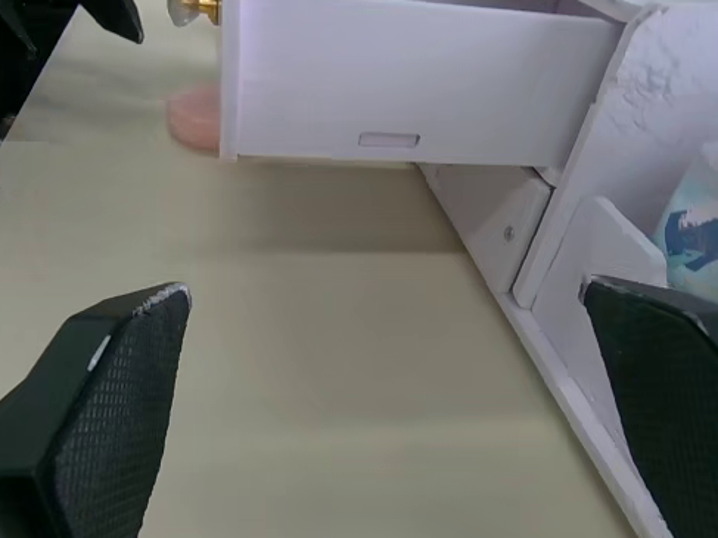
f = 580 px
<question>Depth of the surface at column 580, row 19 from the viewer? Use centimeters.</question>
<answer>17.0</answer>
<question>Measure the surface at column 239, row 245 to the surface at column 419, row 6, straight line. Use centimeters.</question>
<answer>12.5</answer>
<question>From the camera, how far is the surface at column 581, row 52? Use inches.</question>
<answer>6.9</answer>
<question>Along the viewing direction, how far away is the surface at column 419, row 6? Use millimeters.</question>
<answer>157</answer>
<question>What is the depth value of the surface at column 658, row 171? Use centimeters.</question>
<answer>19.4</answer>
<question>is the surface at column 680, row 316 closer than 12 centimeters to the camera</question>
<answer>yep</answer>
